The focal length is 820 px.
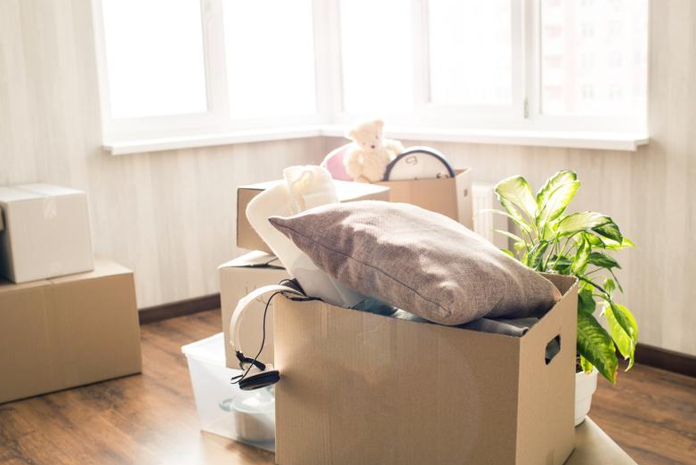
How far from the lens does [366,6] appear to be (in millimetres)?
3872

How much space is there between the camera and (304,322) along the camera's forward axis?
44.9 inches

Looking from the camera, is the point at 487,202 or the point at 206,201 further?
the point at 206,201

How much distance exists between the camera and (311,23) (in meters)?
4.03

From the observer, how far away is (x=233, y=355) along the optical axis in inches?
82.7

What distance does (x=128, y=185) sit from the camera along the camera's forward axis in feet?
11.3

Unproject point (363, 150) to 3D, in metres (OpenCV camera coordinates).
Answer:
(0.05, -0.28, 2.77)

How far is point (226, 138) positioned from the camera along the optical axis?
3644mm

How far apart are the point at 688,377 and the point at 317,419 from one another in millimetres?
1912

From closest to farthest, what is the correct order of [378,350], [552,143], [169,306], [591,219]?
[378,350], [591,219], [552,143], [169,306]

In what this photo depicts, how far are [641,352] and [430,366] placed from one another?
1998 mm

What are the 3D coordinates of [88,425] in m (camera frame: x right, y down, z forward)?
(-0.78, 0.58, 2.47)

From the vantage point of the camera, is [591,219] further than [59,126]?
No

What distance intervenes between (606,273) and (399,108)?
4.32ft

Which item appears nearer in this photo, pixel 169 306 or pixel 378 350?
pixel 378 350

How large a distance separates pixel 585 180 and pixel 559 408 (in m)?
1.88

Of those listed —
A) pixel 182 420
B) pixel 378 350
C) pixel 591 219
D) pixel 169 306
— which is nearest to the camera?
pixel 378 350

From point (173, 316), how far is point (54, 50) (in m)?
1.19

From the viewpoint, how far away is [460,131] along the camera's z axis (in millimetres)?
3312

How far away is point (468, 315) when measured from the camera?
99 cm

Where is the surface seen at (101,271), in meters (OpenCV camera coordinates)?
(-0.86, 0.13, 2.87)

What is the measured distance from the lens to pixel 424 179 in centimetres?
262

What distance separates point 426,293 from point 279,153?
2964mm
